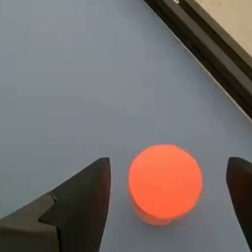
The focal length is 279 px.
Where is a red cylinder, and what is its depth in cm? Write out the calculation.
Location: (164, 182)
Edges: (130, 194), (201, 171)
Apparent size = sqrt((201 - 130)^2 + (194 - 171)^2) = 75 px
Actual size: about 2.7 cm
Depth = focal length * actual size / apparent size = 279 * 2.7 / 75 = 10.0 cm
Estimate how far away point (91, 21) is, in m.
0.204
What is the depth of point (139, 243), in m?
0.149
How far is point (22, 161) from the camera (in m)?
0.165
